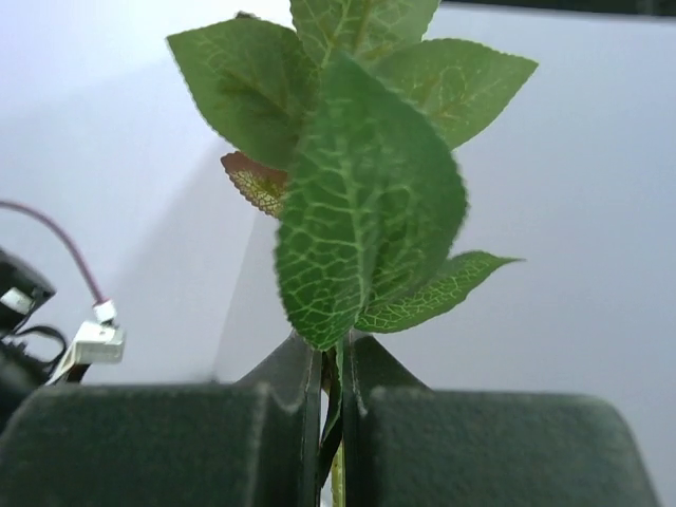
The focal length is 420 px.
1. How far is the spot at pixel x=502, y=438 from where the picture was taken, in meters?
I'd estimate 0.031 meters.
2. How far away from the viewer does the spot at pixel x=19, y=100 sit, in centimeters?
That's 59.7 centimeters.
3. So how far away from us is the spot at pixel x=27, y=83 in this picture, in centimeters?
Estimated at 59.6 centimeters.
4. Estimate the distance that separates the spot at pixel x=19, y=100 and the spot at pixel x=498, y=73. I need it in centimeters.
About 73.6 centimeters.
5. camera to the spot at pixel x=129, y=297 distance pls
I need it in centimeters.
It's about 85.0 centimeters away.
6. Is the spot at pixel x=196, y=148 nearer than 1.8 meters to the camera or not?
Yes.
